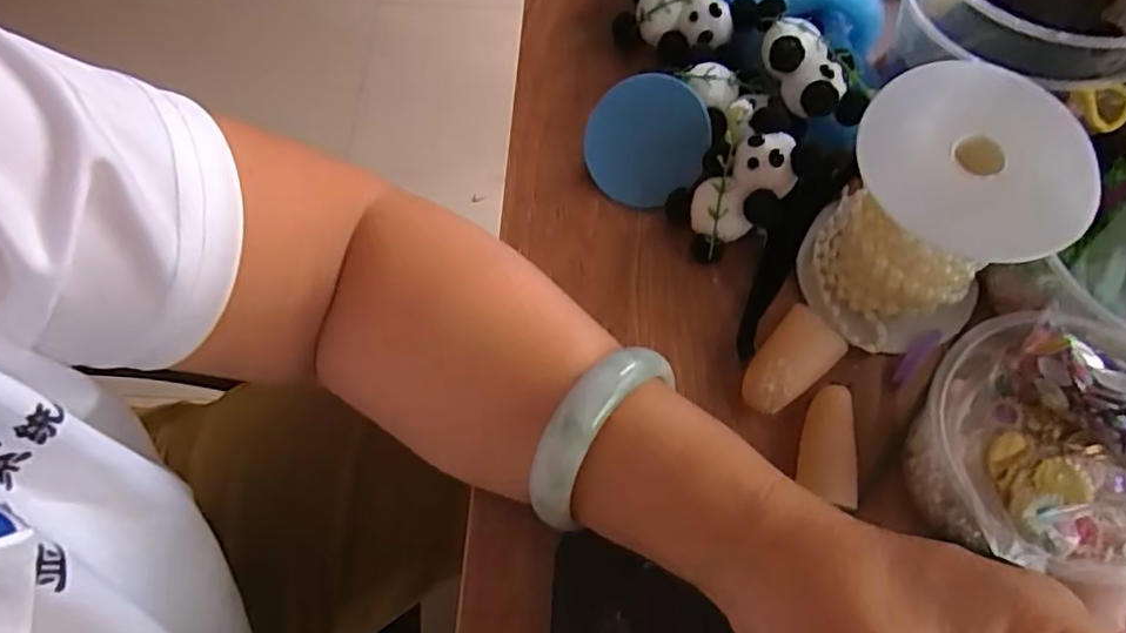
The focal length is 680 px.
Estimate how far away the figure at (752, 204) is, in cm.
29.7
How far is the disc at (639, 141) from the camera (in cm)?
31.1
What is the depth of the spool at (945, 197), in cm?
26.6
